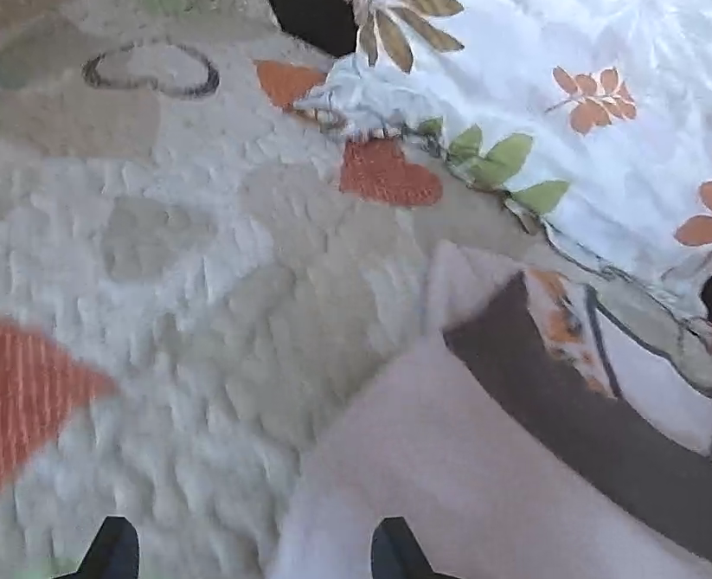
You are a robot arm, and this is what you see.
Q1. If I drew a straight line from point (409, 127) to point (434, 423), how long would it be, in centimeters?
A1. 27.3

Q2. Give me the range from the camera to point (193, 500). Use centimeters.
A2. 17.8

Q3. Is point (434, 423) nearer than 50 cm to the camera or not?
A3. yes

